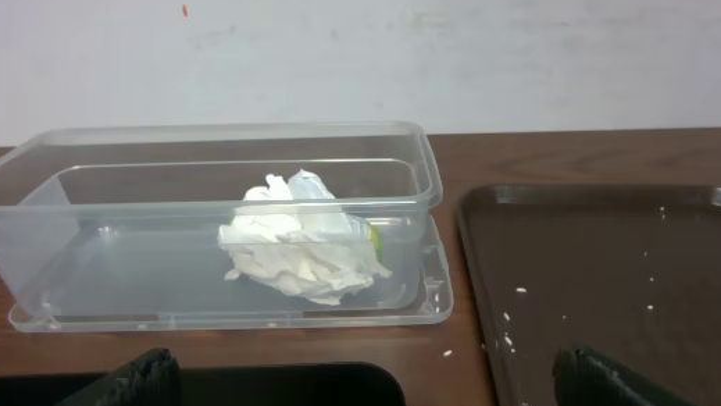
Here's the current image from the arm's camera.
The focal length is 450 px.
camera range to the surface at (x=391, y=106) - 59.5 cm.
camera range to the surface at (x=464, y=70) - 57.1 cm.
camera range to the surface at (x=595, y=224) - 41.8 cm.
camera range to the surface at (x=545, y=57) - 56.3 cm.
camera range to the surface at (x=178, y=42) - 55.5 cm.
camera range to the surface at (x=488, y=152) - 56.5 cm.
